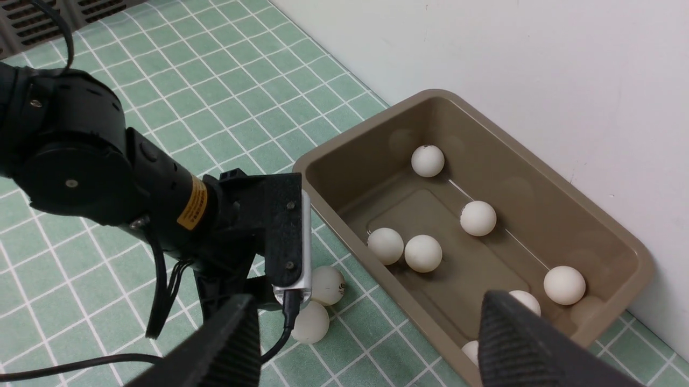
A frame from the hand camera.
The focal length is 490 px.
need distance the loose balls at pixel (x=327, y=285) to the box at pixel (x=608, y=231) 283mm
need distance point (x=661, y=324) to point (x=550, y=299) 111mm
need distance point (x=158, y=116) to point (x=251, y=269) 282mm
